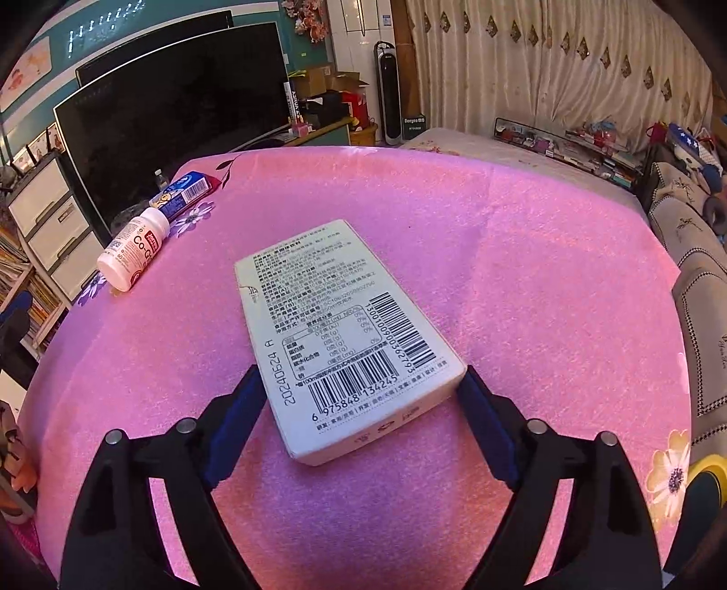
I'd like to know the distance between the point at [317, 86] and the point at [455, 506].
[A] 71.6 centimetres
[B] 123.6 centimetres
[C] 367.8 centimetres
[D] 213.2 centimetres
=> [D] 213.2 centimetres
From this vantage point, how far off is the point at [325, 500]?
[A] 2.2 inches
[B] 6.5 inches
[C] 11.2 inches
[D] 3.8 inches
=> [D] 3.8 inches
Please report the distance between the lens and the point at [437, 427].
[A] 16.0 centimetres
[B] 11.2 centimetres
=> [B] 11.2 centimetres
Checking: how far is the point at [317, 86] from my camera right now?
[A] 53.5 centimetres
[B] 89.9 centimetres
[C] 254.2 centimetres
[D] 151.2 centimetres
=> [D] 151.2 centimetres
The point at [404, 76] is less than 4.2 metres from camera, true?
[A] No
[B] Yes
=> [B] Yes
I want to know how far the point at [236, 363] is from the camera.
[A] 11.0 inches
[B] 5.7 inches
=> [B] 5.7 inches
